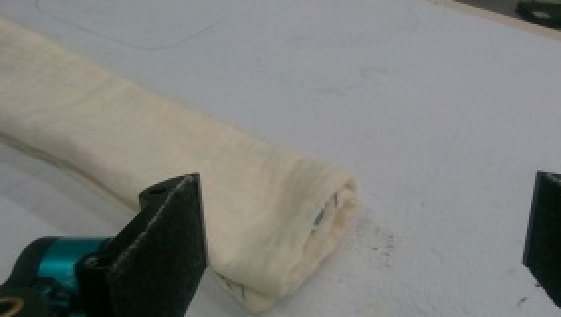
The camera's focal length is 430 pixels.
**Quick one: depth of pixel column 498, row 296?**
~176 millimetres

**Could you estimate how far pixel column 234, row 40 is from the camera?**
~337 millimetres

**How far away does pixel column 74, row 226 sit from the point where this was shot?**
~202 millimetres

